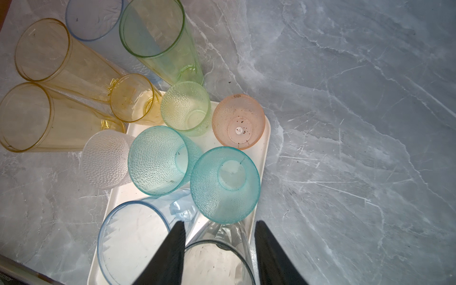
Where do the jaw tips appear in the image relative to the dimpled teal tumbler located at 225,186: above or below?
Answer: below
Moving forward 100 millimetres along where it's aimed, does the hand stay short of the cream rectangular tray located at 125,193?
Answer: yes
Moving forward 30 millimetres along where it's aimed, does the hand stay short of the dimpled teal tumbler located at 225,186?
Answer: yes
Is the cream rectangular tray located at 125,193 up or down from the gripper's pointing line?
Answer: down
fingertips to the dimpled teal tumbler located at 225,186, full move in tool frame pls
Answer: right 5 millimetres, down 39 millimetres and forward 76 millimetres
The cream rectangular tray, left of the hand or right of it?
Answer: left
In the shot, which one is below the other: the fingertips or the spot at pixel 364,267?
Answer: the spot at pixel 364,267
